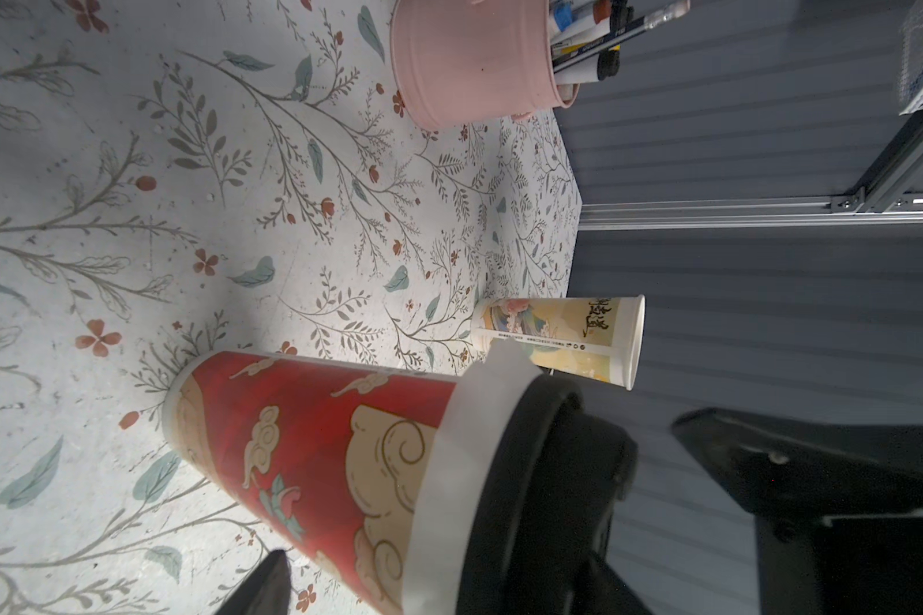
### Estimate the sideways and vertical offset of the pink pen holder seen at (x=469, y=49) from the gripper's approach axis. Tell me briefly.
Shift 1.2 in to the right and 5.4 in up.

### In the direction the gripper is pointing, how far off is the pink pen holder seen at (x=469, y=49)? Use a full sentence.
The fingertips would come level with the pink pen holder seen at (x=469, y=49) after a forward move of 9.8 in.

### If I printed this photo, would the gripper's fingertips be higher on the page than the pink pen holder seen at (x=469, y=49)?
No.

